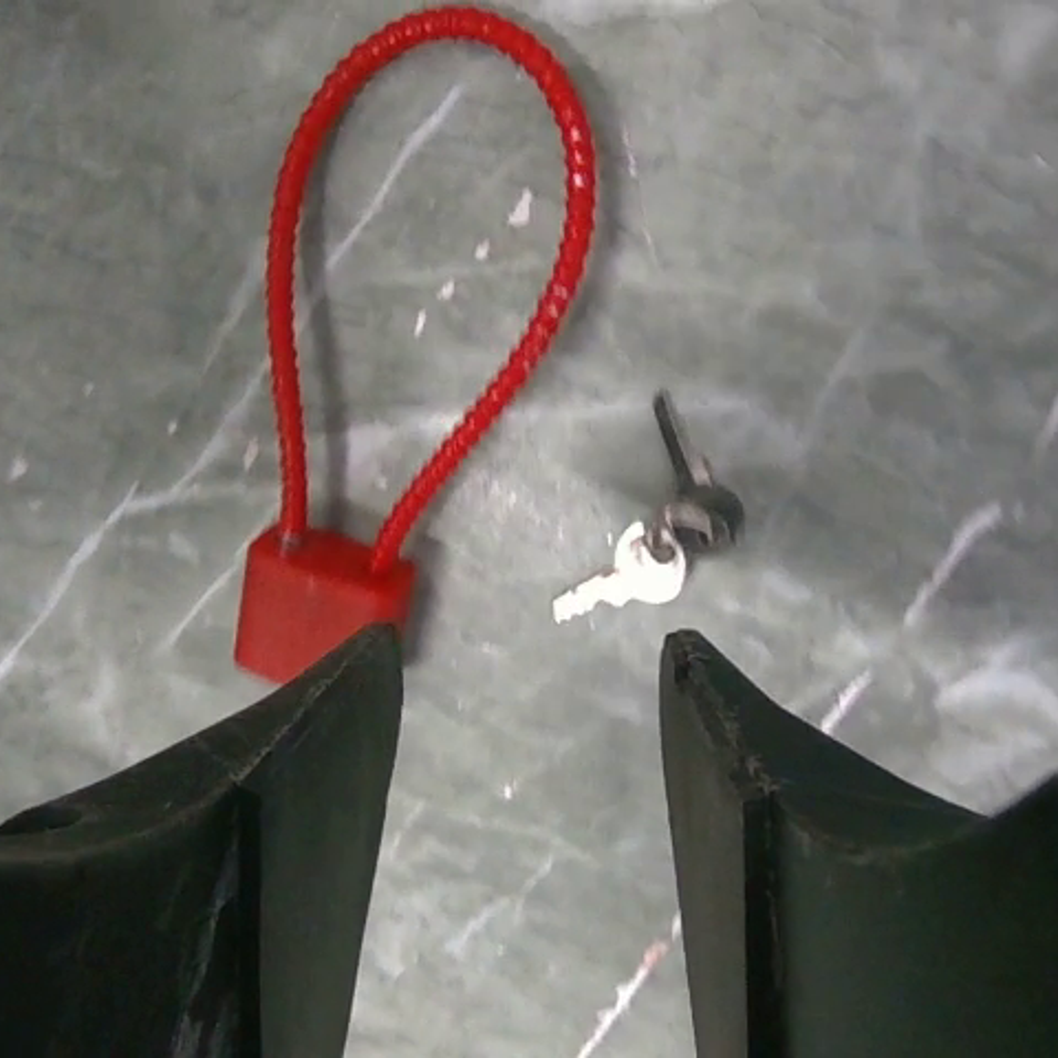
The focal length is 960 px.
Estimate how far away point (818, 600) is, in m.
0.186
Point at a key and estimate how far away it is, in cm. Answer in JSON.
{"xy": [644, 578], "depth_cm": 19.4}
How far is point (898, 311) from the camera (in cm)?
16.5
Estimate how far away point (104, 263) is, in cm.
20.7
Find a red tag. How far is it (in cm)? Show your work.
Position in the image: (314, 596)
Edge pixels: (241, 597), (407, 620)
Apparent span = √((407 - 241)² + (620 - 597)²) = 168 px
Actual span ≈ 3.5 cm
Depth = focal length × actual span / apparent span = 960 × 3.5 / 168 = 20.0 cm
